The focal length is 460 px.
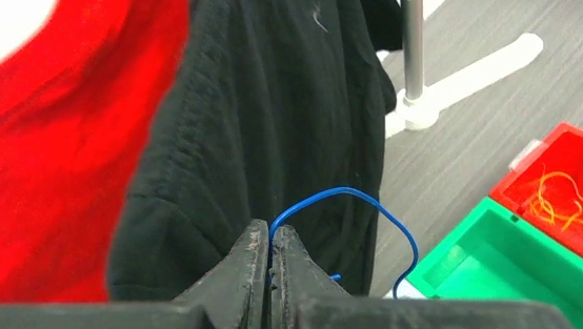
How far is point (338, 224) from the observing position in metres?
0.500

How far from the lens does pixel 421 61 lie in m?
0.541

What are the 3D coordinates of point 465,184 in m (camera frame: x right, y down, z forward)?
(0.214, 0.025, 0.565)

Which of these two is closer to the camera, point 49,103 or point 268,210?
point 49,103

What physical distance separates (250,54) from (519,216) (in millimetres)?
345

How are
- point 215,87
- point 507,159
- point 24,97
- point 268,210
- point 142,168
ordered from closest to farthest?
point 142,168, point 215,87, point 24,97, point 268,210, point 507,159

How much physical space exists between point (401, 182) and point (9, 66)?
47.5 centimetres

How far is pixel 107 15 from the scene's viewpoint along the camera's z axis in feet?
0.795

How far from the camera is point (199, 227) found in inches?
6.68

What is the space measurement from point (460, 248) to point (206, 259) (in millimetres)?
365

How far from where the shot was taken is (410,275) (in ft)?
1.451

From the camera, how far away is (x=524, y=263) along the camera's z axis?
18.76 inches

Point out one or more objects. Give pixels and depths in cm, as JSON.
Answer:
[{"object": "hanging black shirt", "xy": [281, 80], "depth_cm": 30.4}]

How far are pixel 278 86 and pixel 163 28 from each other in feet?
0.263

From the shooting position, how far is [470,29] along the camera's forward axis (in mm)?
702

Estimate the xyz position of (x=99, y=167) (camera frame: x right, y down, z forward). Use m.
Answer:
(-0.113, 0.002, 0.264)

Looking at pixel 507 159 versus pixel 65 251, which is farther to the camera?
pixel 507 159

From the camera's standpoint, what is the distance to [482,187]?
556mm
